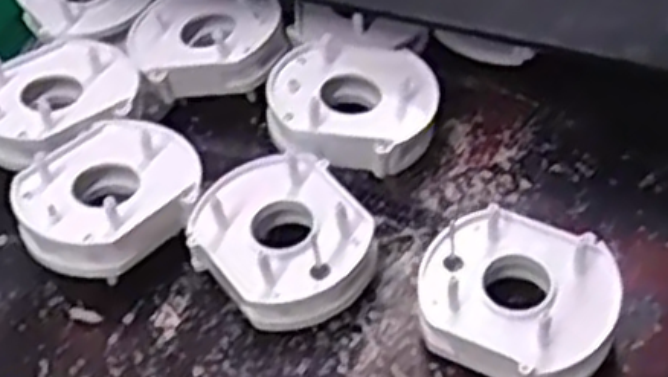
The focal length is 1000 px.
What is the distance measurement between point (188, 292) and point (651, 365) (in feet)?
0.589

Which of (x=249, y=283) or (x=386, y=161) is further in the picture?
(x=386, y=161)

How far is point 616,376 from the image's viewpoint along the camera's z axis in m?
0.360

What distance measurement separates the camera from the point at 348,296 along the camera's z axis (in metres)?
0.370

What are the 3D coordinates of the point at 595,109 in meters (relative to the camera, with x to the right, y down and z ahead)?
(0.114, -0.034, 0.429)

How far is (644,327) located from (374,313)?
0.102 meters

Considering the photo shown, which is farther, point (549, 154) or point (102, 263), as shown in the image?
point (549, 154)

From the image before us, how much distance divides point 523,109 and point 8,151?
0.223 m

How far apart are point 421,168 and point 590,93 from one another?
7.9 centimetres

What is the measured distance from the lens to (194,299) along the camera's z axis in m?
0.400

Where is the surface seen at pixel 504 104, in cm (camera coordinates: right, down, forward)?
(7.8, -3.8, 45.4)

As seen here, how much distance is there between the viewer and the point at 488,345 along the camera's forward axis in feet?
1.120

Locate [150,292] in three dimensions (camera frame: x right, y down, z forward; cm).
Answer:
(-7.3, 4.1, 40.5)

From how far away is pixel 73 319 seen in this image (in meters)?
0.400

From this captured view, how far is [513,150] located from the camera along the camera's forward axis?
17.18 inches

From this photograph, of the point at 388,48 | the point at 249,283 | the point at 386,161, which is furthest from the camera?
the point at 388,48

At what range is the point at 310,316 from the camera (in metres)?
0.368

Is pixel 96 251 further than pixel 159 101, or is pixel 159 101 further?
pixel 159 101

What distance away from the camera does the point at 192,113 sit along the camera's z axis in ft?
1.550

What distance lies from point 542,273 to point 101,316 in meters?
0.171

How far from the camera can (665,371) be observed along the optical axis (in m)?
0.358

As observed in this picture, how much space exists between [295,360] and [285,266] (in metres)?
0.036

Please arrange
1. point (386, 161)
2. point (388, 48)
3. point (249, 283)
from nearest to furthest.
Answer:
1. point (249, 283)
2. point (386, 161)
3. point (388, 48)
